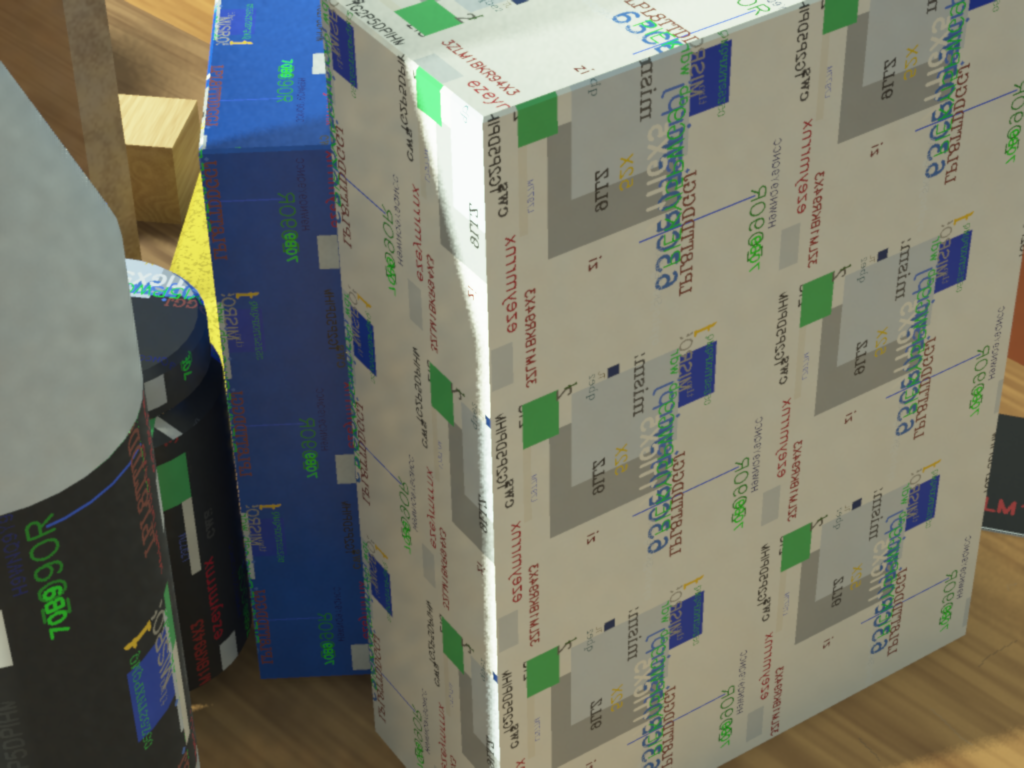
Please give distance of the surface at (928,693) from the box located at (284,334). Around 20.2 centimetres
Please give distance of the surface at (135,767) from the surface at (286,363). Around 10.3 centimetres
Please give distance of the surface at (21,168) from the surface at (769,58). Around 15.0 centimetres
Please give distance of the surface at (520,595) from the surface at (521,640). Around 1.4 centimetres
